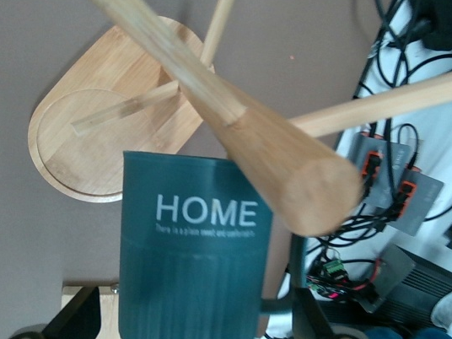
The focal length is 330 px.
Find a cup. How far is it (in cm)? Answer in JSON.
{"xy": [196, 229], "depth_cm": 13.8}
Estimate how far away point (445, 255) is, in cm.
62.9
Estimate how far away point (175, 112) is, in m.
0.352
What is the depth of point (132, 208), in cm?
14.9
